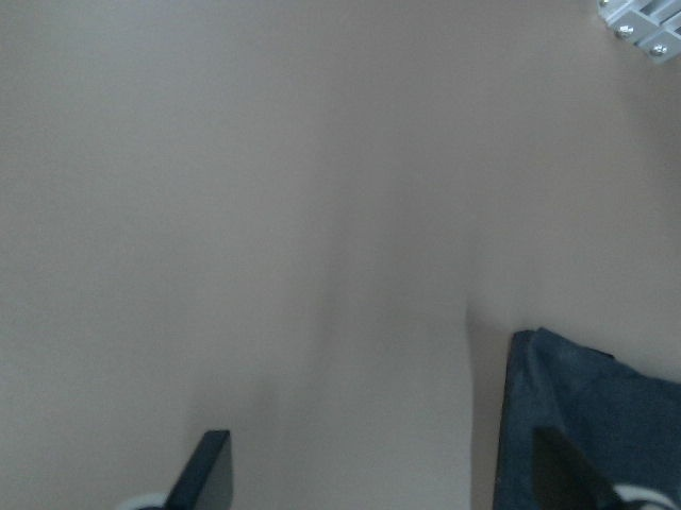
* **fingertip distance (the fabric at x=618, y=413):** 16.4 centimetres
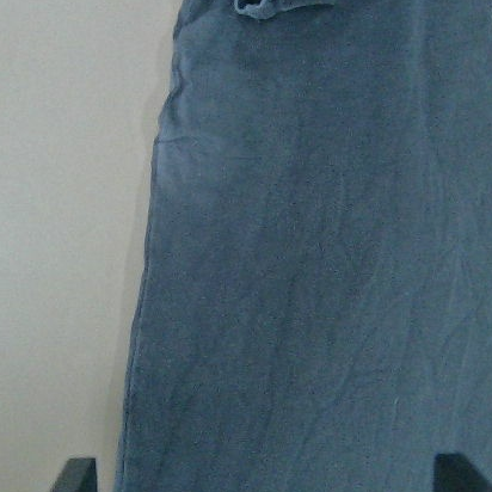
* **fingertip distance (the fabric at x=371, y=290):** 15.3 centimetres
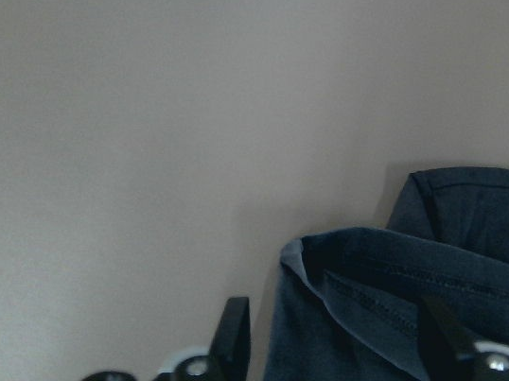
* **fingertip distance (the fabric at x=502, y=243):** 15.3 centimetres
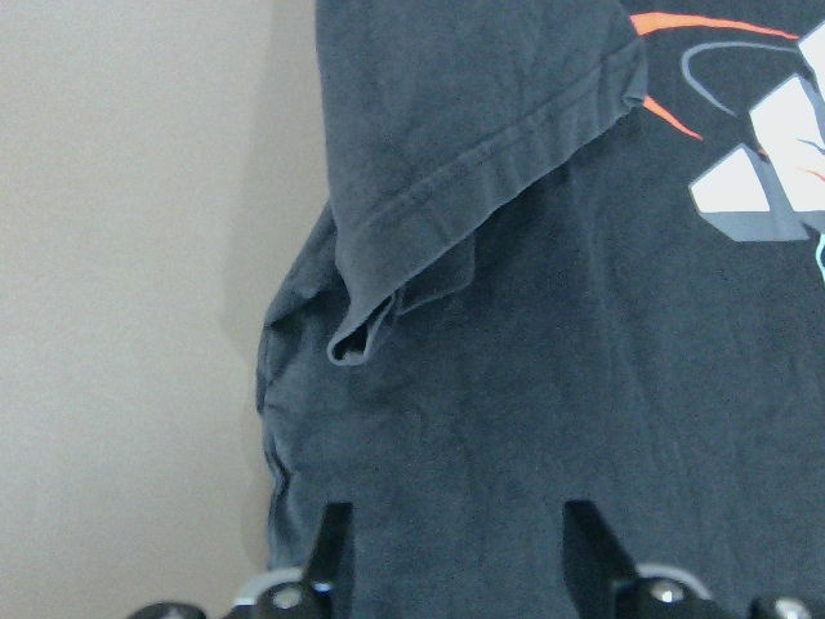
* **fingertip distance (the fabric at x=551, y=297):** 11.5 centimetres
